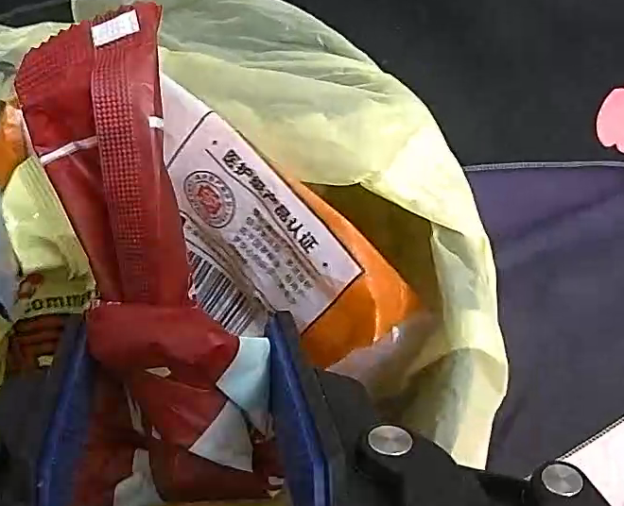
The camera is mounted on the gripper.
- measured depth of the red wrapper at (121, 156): 0.102 m
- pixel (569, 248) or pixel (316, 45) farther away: Pixel (569, 248)
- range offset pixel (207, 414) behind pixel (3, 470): 0.034 m
